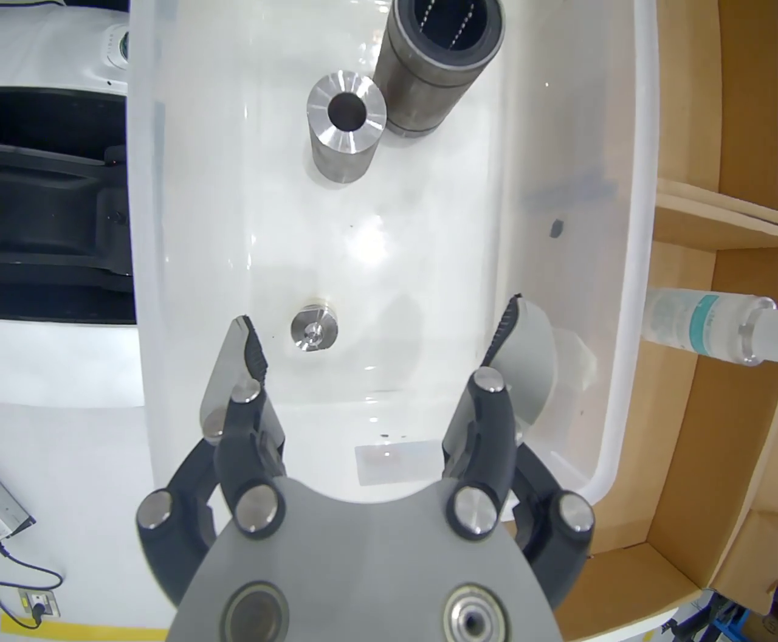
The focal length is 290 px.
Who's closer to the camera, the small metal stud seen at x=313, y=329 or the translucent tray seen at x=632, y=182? the translucent tray
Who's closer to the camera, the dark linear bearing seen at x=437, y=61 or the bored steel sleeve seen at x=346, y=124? the dark linear bearing
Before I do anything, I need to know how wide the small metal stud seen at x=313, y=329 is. Close to 0.026 m.
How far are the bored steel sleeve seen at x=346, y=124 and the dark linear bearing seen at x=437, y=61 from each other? My estimate is 0.049 m.
